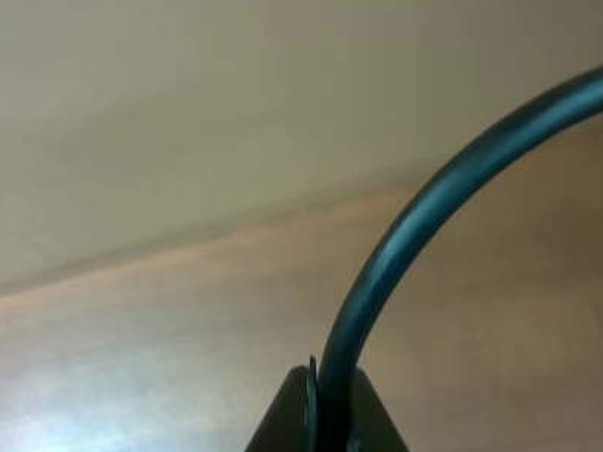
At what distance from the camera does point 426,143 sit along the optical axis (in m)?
0.435

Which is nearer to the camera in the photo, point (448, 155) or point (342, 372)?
point (342, 372)

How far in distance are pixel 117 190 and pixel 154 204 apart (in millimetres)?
36

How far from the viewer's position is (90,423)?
0.435 m

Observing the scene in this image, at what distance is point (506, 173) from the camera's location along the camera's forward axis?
42.8 cm

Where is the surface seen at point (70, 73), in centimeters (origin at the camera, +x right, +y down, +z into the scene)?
(-14.7, -9.8, 31.8)

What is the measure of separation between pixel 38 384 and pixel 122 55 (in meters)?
0.324

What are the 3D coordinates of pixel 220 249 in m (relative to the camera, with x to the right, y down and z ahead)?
(-0.076, 0.022, 0.478)

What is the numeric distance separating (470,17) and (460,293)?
208mm

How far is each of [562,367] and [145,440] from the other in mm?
331

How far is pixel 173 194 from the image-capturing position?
1.472 feet

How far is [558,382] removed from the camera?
34.2 cm

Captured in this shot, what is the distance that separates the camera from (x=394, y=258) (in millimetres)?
75

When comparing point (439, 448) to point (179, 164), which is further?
point (179, 164)

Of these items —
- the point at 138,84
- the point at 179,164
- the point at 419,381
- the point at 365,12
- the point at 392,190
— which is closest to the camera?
the point at 365,12

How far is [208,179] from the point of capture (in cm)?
43.8

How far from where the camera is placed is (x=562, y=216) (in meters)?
0.396

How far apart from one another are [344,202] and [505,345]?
0.612 ft

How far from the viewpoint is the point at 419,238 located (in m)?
0.074

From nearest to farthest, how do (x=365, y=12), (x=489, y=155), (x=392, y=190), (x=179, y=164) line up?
(x=489, y=155) < (x=365, y=12) < (x=179, y=164) < (x=392, y=190)

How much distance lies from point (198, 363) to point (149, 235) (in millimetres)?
145

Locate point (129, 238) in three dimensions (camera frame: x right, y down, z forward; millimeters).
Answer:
(-170, 13, 502)
